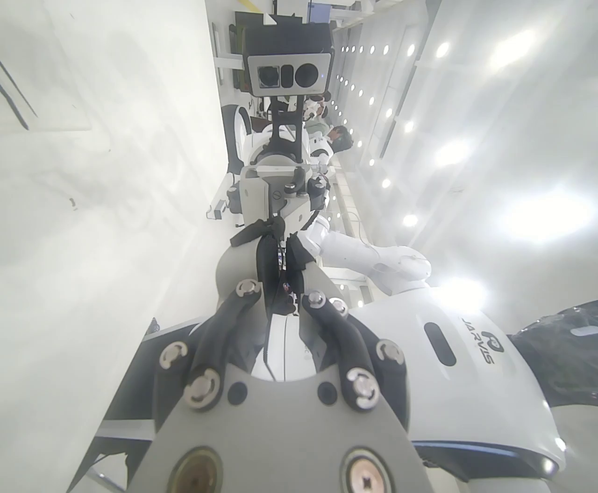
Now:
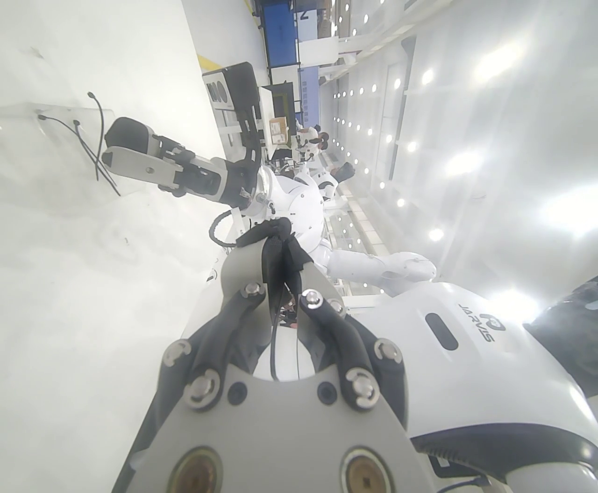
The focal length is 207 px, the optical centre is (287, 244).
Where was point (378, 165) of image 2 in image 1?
[372, 139]
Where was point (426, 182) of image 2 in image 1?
[414, 167]
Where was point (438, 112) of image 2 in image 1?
[443, 93]
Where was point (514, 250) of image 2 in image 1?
[474, 245]
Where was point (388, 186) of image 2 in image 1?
[377, 164]
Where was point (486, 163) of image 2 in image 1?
[473, 158]
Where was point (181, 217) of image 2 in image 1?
[156, 174]
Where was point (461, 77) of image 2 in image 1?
[475, 57]
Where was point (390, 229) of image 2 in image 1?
[370, 209]
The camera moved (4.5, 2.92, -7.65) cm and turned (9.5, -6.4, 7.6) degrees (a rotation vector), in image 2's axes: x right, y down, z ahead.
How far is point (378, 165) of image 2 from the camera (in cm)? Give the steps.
In image 1: (372, 139)
Lens distortion: small
Corrected for the turn = (372, 139) rotated by (-9.5, 6.4, -7.6) degrees = (381, 164)
Shift in x = 381 - 378 = 3 px, too small to triangulate
Estimated depth ≈ 573.2 cm
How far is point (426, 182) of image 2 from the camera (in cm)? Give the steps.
In image 1: (414, 167)
Lens distortion: small
Corrected for the turn = (414, 167) rotated by (-9.5, 6.4, -7.6) degrees = (430, 182)
Shift in x = 430 - 426 = 4 px, too small to triangulate
Estimated depth ≈ 442.8 cm
